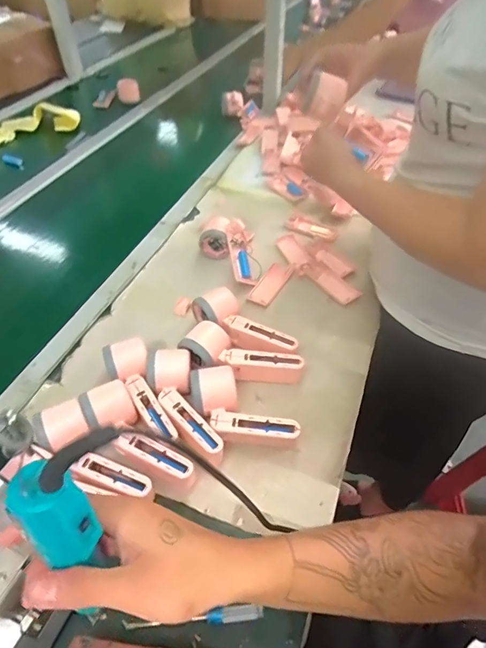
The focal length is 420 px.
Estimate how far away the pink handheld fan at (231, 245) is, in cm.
72.0
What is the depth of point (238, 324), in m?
0.575
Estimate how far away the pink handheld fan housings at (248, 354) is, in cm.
56.4
